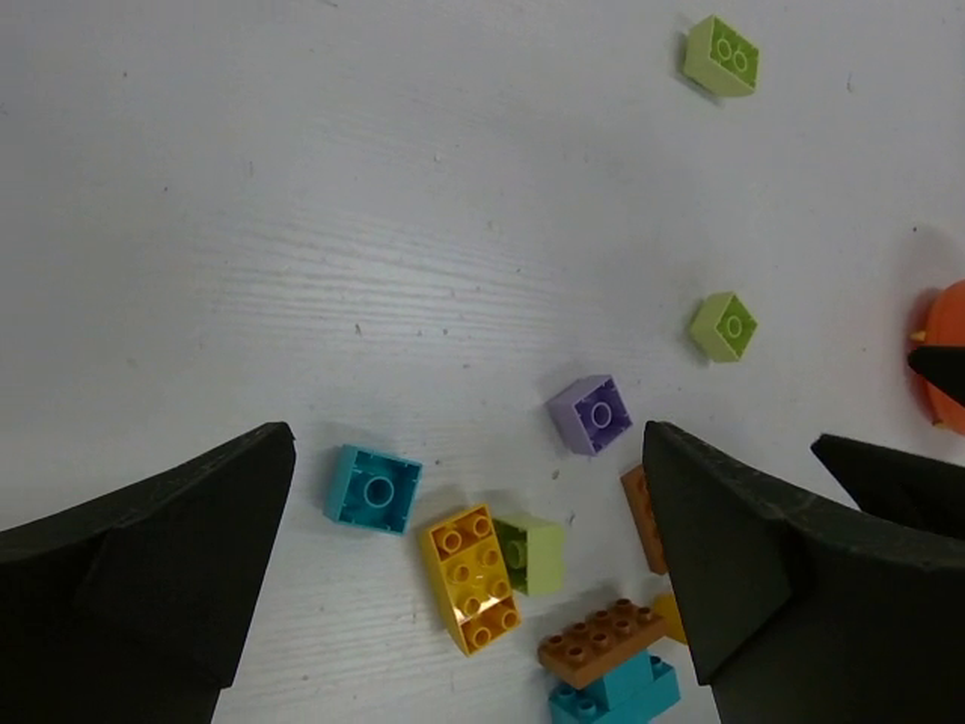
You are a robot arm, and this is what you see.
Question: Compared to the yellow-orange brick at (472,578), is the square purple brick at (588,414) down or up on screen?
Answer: up

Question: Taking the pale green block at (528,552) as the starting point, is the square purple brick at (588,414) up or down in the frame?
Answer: up

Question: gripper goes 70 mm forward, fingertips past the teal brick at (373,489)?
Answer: yes

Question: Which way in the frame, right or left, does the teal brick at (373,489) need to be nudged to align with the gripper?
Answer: right

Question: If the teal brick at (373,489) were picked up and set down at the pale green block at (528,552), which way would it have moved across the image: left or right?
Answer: right

